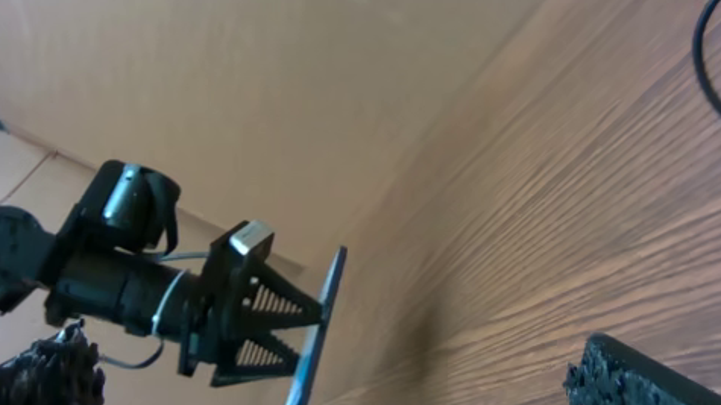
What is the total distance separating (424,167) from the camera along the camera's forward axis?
695 millimetres

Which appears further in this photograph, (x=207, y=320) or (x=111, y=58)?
(x=111, y=58)

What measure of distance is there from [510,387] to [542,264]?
0.293 feet

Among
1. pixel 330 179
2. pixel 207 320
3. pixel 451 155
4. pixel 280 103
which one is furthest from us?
pixel 330 179

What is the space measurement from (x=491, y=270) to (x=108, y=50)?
715mm

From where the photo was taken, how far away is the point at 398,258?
0.63 meters

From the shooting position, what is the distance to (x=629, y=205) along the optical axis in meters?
0.31

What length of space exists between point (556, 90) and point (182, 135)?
684 millimetres

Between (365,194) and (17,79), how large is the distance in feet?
2.30

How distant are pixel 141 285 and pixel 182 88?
52.3 cm

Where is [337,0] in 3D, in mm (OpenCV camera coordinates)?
(-30, -263, 628)

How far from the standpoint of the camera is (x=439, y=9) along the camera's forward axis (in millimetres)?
607

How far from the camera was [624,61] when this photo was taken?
1.237 feet

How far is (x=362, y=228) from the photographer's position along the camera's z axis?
0.85 meters

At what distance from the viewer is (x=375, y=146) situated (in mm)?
808

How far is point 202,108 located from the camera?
838 mm

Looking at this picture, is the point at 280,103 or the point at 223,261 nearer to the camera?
the point at 223,261

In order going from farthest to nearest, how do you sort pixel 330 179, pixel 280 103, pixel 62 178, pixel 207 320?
1. pixel 62 178
2. pixel 330 179
3. pixel 280 103
4. pixel 207 320

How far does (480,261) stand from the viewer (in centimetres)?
45.0

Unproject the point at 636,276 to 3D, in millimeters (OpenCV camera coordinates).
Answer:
(157, 42, 287)

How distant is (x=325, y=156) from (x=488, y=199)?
424mm

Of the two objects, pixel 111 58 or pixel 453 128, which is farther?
pixel 111 58

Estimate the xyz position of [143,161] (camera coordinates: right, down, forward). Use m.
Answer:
(-0.452, -0.085, 1.004)
